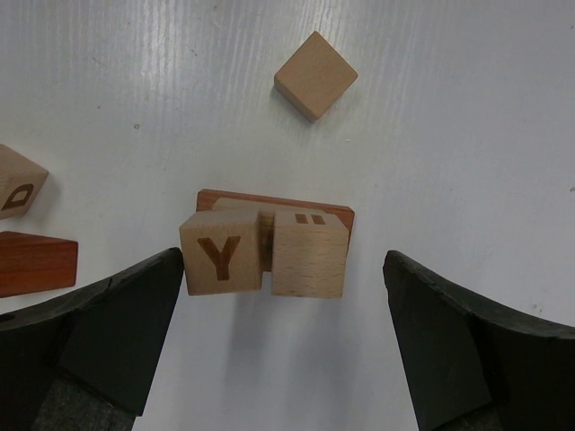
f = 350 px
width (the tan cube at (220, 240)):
1.2in.
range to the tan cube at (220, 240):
5.5in.
